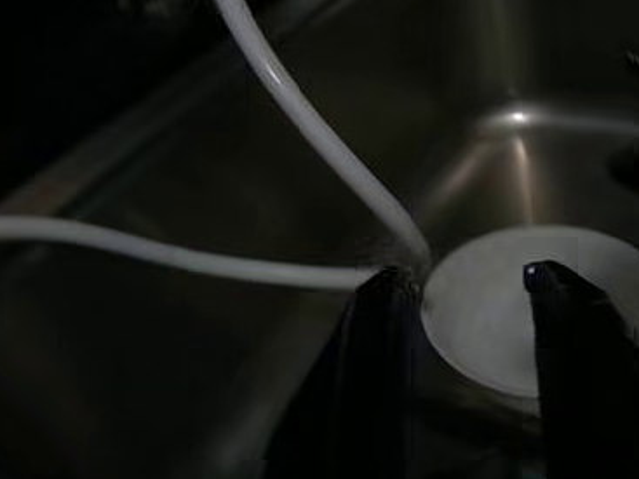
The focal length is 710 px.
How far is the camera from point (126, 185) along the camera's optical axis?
385 millimetres

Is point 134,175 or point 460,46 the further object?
point 460,46

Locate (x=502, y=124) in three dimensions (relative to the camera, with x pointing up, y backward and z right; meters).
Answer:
(0.098, -0.584, 0.154)

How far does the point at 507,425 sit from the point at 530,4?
326mm

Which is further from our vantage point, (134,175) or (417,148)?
(417,148)

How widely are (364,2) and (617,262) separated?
24.8 cm

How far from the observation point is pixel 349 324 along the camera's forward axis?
88mm

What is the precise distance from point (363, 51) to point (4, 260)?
271 millimetres

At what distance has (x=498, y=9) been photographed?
1.783ft

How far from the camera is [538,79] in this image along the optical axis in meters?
0.571

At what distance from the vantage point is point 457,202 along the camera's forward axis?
1.834 feet

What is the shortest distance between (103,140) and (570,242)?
0.968 feet

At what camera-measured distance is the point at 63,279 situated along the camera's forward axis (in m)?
0.356

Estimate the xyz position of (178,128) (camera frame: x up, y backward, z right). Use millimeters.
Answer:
(63, -406, -77)

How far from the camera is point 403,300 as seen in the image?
0.314 ft

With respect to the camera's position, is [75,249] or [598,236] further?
[598,236]

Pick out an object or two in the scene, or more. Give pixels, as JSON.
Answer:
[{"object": "round white dish", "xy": [622, 288]}]

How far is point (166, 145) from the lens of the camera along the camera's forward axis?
40.1cm
